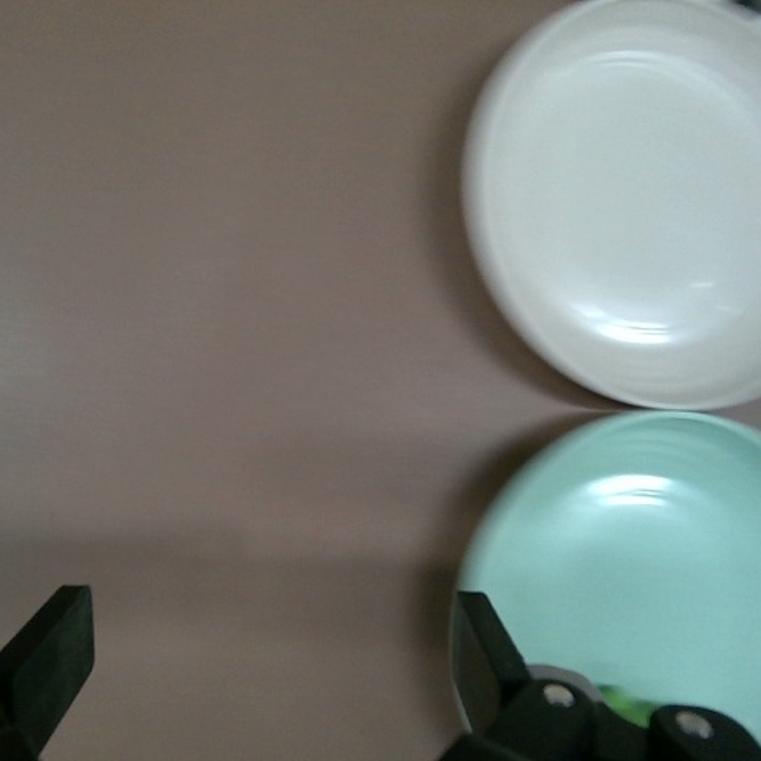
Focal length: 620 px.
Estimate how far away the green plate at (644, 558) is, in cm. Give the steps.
True size ~ 14.0 cm
Edge pixels: (623, 697), (732, 423)
Size in the image = sqrt((732 - 623)**2 + (697 - 423)**2) = 295 px
Distance = focal length * true size / size in the image = 620 * 14.0 / 295 = 29.4 cm
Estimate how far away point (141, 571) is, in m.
0.269
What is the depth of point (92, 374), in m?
0.271
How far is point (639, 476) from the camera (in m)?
0.296
